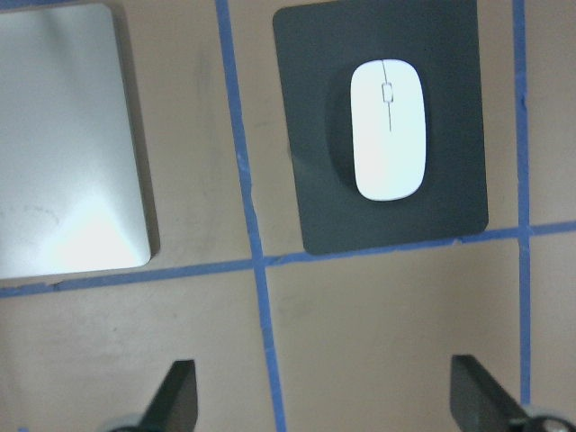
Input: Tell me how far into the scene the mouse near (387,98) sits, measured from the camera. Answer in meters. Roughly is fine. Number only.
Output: 0.33
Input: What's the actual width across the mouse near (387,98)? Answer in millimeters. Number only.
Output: 58
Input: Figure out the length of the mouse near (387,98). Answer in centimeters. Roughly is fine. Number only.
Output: 11
